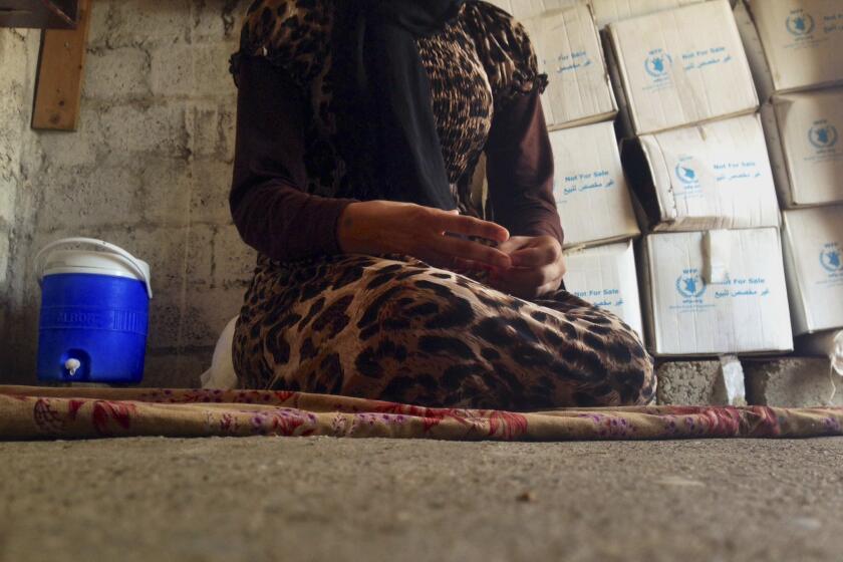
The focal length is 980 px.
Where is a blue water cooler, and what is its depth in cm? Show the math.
Position in the image: (91, 313)
Edges: (88, 238), (95, 381)
Size in the image = sqrt((95 - 88)^2 + (381 - 238)^2) = 143 px
Actual size ≈ 34.5 cm
Depth = focal length * actual size / size in the image = 980 * 34.5 / 143 = 236.4 cm
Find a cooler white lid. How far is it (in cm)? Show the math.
Position in the image: (93, 264)
Edges: (46, 260), (149, 269)
Size in the image = sqrt((149 - 46)^2 + (269 - 260)^2) = 103 px
Actual size ≈ 24.8 cm
Depth = focal length * actual size / size in the image = 980 * 24.8 / 103 = 236.0 cm
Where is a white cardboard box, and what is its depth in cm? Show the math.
Position in the image: (704, 176)
Edges: (627, 174), (772, 180)
Size in the image = sqrt((772 - 627)^2 + (180 - 174)^2) = 145 px
Actual size ≈ 35.6 cm
Depth = focal length * actual size / size in the image = 980 * 35.6 / 145 = 240.6 cm
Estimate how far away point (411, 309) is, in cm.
147.7
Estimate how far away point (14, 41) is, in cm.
259.8
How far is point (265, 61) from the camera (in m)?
1.710
